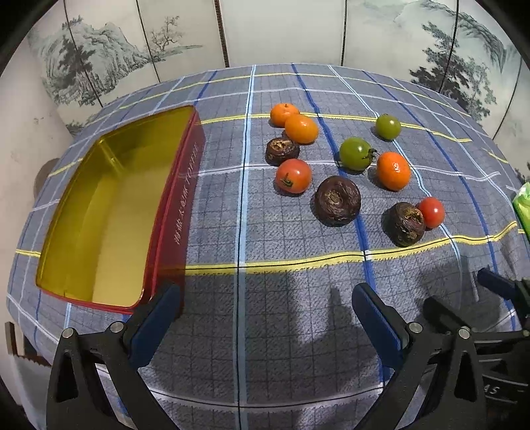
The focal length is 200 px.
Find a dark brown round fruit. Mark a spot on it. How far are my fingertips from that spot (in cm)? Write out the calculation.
Where the fingertips would meet: pixel (265, 276), depth ≈ 13.1 cm
Dark brown round fruit: pixel (337, 197), depth ≈ 15.7 cm
Ahead = object depth - fingertip depth = 15.7 - 13.1 = 2.6 cm
Right of the fingertips ≈ 5.9 cm
Down from the fingertips ≈ -5.6 cm
Straight-line distance = √(ahead² + right² + down²) = √(2.6² + 5.9² + (-5.6)²) = 8.5 cm
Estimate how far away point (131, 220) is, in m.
0.188
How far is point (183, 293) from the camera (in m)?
0.145
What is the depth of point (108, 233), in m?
0.181
